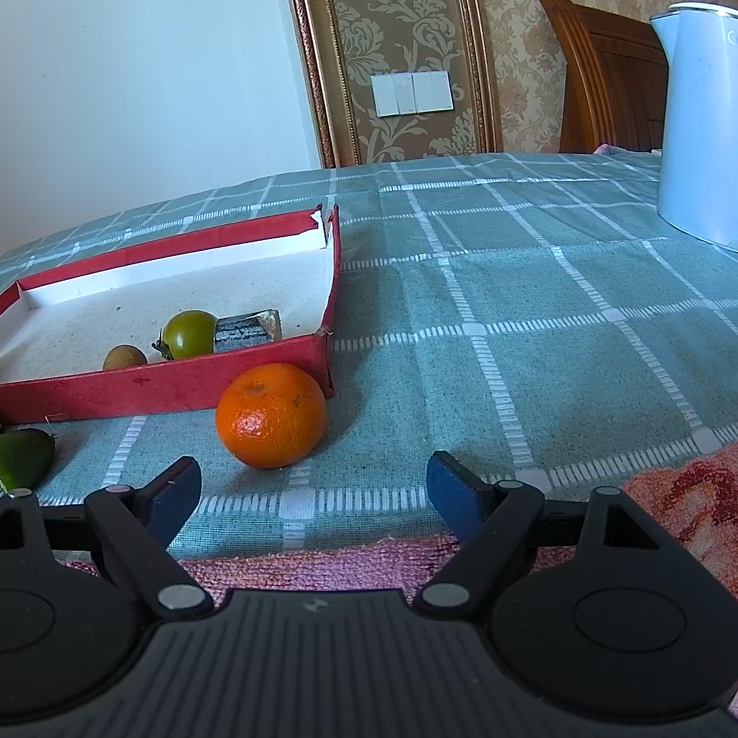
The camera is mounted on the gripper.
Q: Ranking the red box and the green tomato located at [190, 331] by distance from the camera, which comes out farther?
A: The red box.
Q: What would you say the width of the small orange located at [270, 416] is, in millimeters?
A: 44 mm.
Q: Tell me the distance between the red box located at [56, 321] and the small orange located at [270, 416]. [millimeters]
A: 284 mm.
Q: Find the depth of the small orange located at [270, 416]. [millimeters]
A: 167 mm.
